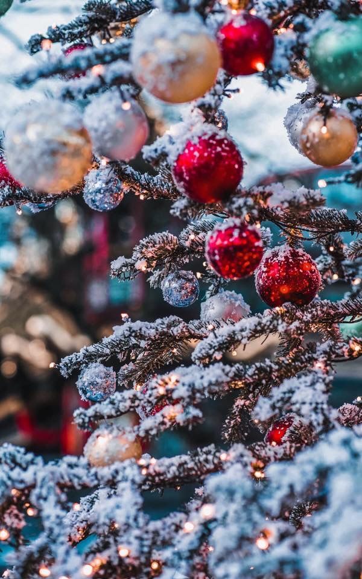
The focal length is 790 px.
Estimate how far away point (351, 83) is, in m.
0.800
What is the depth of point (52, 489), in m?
0.841
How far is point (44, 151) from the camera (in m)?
0.778
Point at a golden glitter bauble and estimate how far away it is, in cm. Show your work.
Position in the image: (175, 57)
Edge pixels: (145, 18), (203, 94)
Size in pixels = sqrt((203 - 145)**2 + (94 - 18)**2) = 96 px
Real size ~ 9.0 cm
Depth = focal length * real size / size in pixels = 790 * 9.0 / 96 = 74.1 cm
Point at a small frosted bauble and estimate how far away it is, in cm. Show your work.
Position in the image: (48, 146)
Edge pixels: (37, 102), (58, 192)
Size in pixels = sqrt((58 - 37)**2 + (192 - 102)**2) = 92 px
Real size ~ 9.1 cm
Depth = focal length * real size / size in pixels = 790 * 9.1 / 92 = 78.1 cm
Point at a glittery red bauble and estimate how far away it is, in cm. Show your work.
Position in the image: (208, 168)
Edge pixels: (183, 193), (234, 143)
Size in pixels = sqrt((234 - 183)**2 + (193 - 143)**2) = 71 px
Real size ~ 7.5 cm
Depth = focal length * real size / size in pixels = 790 * 7.5 / 71 = 83.5 cm
